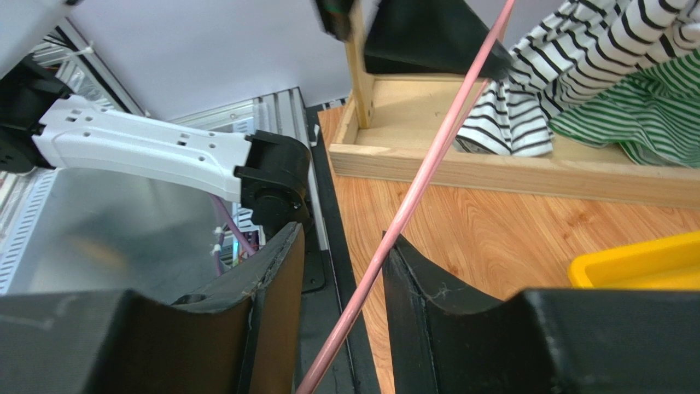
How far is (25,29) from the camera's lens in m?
0.245

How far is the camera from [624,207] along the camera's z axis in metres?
0.428

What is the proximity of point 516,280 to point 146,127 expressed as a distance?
1.415ft

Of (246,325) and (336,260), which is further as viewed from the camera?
(336,260)

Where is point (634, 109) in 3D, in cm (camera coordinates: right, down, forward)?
(38.6, -11.5, 46.6)

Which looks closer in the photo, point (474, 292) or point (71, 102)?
point (474, 292)

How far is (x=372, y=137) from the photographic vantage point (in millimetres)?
561

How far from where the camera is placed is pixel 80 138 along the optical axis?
33.0cm

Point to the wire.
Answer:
(410, 197)

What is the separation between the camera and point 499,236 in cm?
43.5

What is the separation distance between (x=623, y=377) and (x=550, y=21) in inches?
20.49

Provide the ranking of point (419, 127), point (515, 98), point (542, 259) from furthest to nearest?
1. point (419, 127)
2. point (515, 98)
3. point (542, 259)

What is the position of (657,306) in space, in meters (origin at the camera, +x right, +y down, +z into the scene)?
(0.030, 0.011, 0.033)

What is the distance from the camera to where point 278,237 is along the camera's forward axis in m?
0.130

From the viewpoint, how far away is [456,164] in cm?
45.3

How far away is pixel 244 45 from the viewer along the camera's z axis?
59.9cm

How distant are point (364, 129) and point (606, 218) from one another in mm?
350

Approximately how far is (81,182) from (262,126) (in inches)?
13.41
